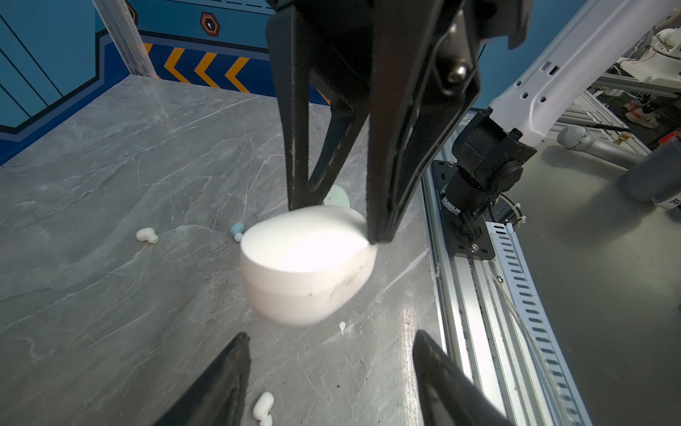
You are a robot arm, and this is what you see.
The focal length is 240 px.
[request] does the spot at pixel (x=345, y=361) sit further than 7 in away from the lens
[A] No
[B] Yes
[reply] [B]
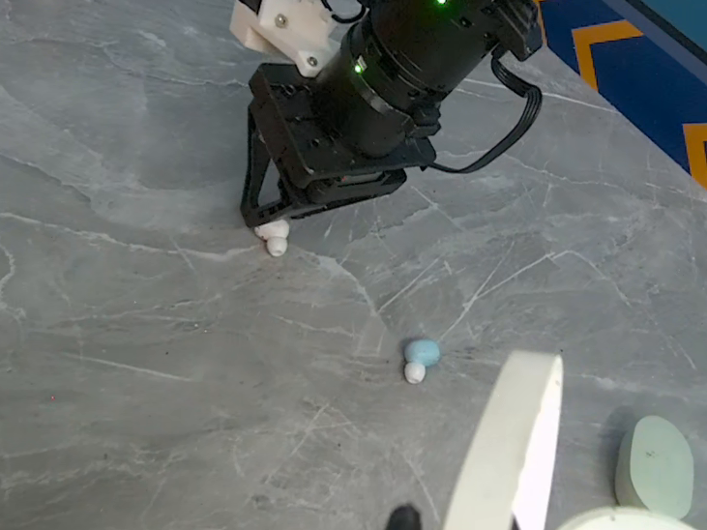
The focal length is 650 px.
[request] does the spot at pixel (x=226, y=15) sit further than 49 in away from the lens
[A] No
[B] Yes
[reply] [A]
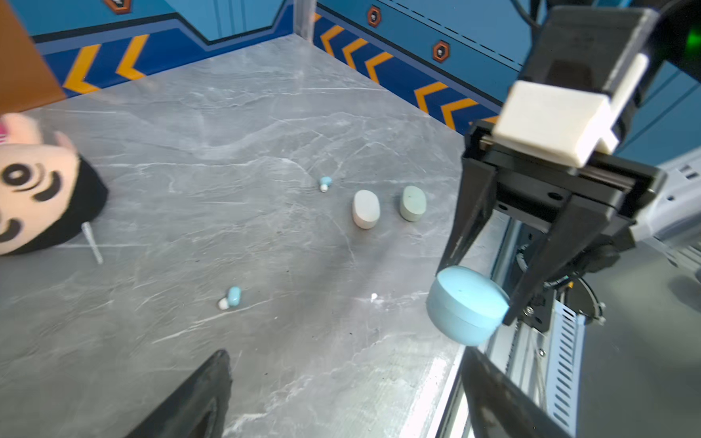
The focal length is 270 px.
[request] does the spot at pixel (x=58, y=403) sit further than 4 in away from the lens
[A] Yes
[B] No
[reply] [A]
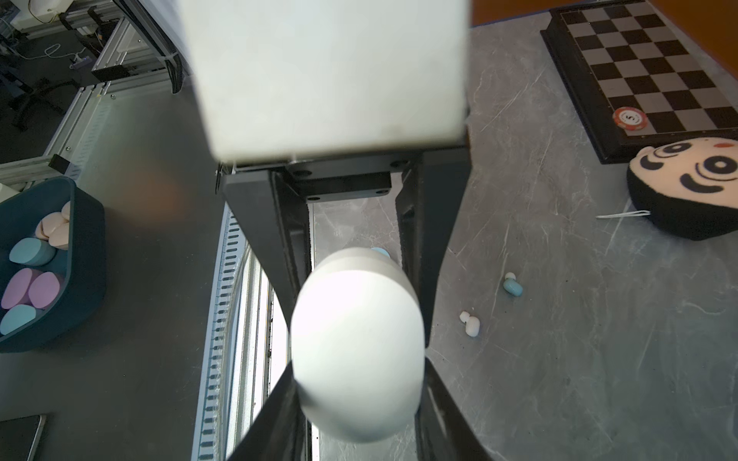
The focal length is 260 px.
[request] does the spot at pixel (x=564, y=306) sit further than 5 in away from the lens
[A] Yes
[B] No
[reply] [A]
